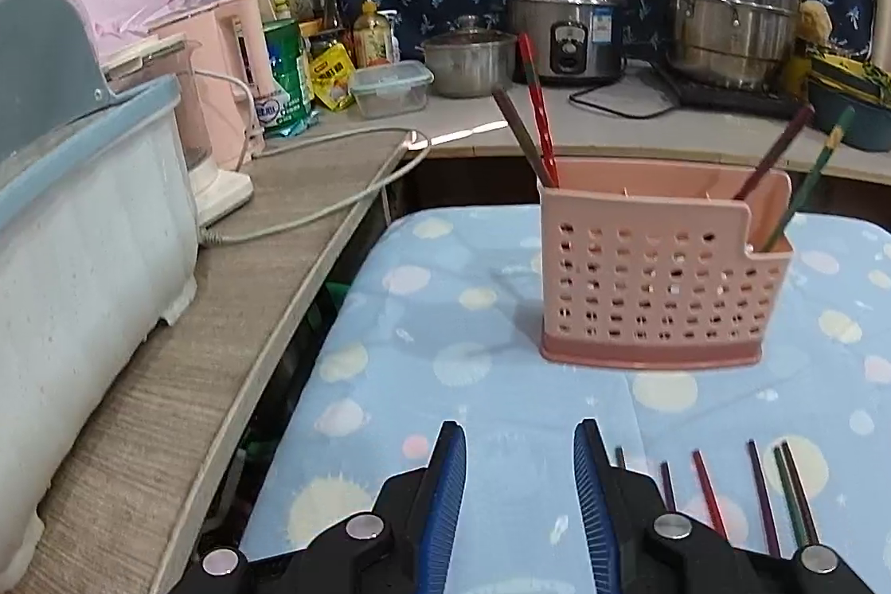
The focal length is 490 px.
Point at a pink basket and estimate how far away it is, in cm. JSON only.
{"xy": [651, 272], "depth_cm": 32.4}
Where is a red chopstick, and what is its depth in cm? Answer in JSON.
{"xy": [532, 78], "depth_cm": 32.0}
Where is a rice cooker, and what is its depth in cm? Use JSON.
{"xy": [567, 6], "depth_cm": 79.2}
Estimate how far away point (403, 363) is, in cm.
38.9
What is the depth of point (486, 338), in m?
0.408
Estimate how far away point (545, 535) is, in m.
0.272
